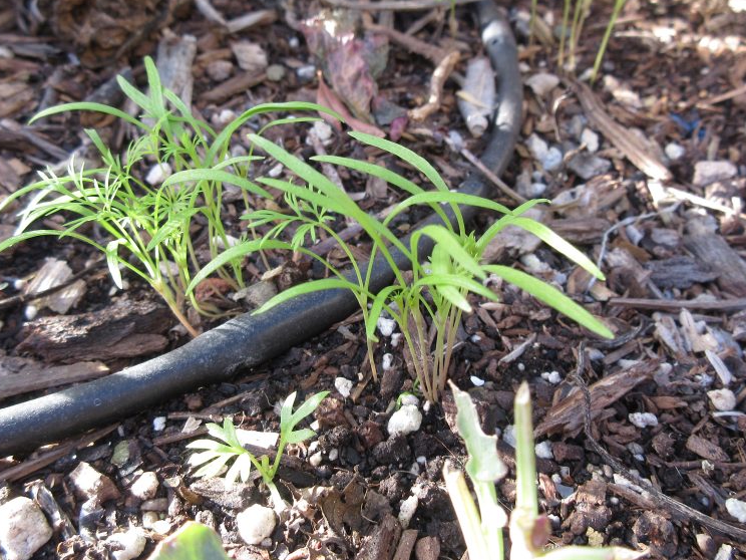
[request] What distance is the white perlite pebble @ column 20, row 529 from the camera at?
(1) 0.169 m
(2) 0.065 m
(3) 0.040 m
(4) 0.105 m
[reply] (4) 0.105 m
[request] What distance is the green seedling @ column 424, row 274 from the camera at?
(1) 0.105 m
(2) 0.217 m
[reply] (1) 0.105 m
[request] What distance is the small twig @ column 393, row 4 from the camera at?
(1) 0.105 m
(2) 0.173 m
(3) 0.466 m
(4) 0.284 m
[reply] (2) 0.173 m
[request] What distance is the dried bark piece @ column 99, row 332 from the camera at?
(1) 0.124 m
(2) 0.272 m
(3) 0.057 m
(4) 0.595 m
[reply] (1) 0.124 m
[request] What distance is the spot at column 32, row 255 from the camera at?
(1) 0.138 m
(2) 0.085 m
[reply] (1) 0.138 m
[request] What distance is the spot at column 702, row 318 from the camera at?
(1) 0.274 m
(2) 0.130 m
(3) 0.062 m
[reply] (2) 0.130 m
